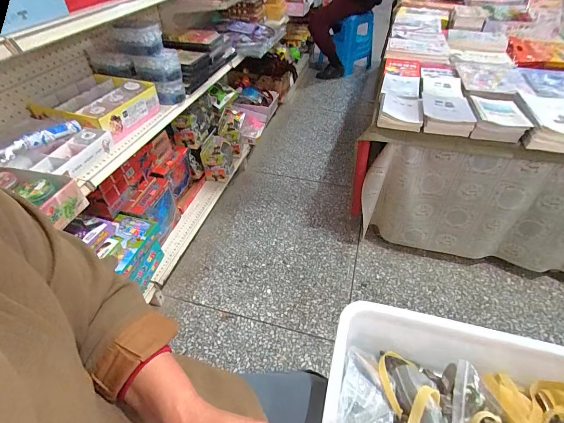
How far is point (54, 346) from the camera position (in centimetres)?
22.0

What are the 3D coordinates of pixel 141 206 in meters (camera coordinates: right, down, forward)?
(-0.484, -0.016, 1.065)

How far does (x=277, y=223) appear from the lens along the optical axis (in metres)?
1.469

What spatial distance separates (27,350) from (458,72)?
1.766 meters

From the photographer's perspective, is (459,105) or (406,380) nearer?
(406,380)

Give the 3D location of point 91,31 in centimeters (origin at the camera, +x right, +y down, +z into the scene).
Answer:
(-62.2, -58.7, 100.6)

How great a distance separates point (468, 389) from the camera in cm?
49.5

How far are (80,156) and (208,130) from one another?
0.691 m

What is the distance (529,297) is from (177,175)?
1509 millimetres

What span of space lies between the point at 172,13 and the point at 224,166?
64.9 centimetres

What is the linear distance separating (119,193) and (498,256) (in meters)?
1.481

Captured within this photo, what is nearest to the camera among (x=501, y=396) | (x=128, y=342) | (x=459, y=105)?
(x=128, y=342)

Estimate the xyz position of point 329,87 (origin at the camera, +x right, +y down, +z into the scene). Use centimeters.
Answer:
(39.4, -102.3, 253.8)

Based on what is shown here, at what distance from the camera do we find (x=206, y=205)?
135.9 cm

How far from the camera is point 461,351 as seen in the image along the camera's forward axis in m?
0.549

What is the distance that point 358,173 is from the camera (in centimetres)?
124.1

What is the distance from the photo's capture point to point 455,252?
129.3cm

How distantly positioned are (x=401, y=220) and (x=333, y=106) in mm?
1506

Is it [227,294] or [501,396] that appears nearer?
[501,396]

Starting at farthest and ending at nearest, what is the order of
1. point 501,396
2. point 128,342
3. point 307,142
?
point 307,142 > point 501,396 > point 128,342

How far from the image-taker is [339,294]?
120.0cm

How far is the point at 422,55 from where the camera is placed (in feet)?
5.032
